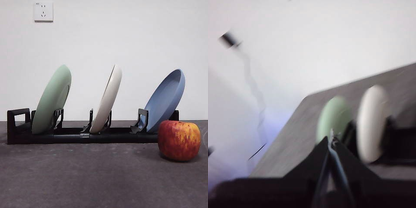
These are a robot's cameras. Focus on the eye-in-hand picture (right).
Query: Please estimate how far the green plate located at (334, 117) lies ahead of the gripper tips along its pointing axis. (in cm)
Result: 37 centimeters
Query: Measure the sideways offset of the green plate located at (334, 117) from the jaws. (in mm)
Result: right 10 millimeters
